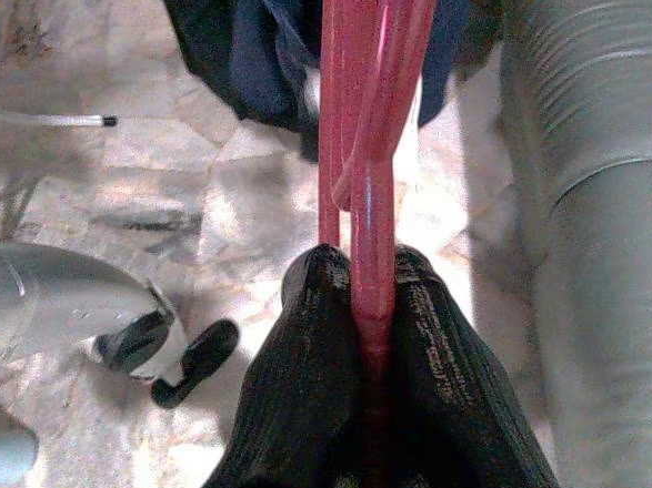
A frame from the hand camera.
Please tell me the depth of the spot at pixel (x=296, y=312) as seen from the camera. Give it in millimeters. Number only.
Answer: 66
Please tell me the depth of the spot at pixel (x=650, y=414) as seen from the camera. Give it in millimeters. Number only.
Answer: 391
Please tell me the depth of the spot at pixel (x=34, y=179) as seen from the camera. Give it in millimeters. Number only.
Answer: 971
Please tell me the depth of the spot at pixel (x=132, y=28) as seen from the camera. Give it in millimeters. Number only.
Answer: 1139
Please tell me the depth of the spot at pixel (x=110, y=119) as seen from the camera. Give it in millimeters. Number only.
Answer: 1017
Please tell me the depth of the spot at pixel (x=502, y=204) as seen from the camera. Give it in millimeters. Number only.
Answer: 845
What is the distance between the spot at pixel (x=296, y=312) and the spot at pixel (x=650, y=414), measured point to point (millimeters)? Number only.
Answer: 454
